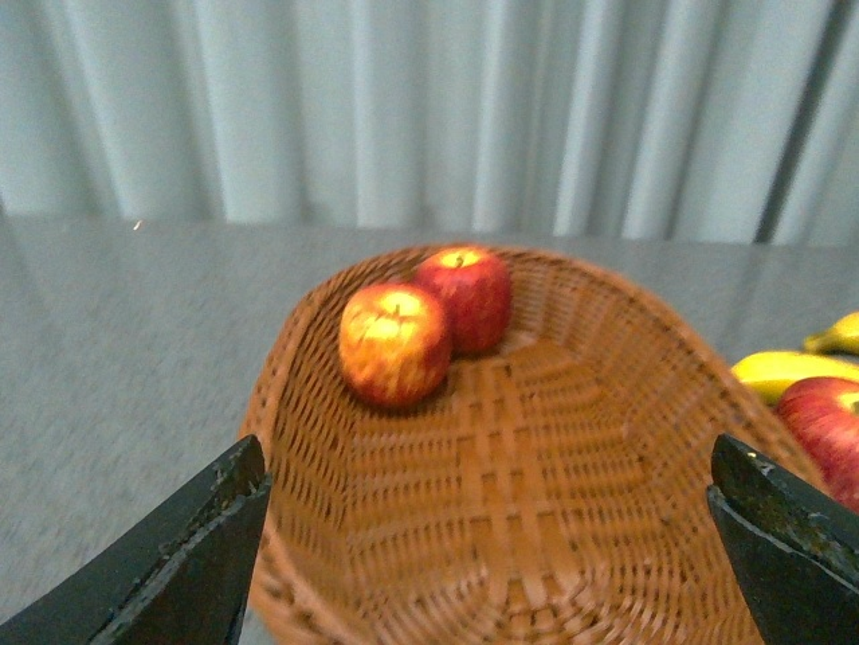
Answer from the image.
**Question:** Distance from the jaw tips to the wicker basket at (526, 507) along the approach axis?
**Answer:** around 11.0 cm

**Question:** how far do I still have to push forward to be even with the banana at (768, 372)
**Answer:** around 21.2 cm

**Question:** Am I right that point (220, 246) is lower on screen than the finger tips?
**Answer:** no

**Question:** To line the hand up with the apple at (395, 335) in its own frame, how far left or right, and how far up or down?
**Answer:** left by 2.7 cm and down by 8.0 cm

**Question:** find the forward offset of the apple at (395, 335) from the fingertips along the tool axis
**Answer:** around 17.6 cm

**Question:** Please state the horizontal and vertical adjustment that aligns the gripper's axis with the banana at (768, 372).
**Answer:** right by 21.5 cm and down by 13.0 cm

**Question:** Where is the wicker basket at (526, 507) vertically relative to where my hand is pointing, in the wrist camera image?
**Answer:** down by 14.1 cm

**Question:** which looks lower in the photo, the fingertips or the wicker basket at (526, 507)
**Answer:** the wicker basket at (526, 507)

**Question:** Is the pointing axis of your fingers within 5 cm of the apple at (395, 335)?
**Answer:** no

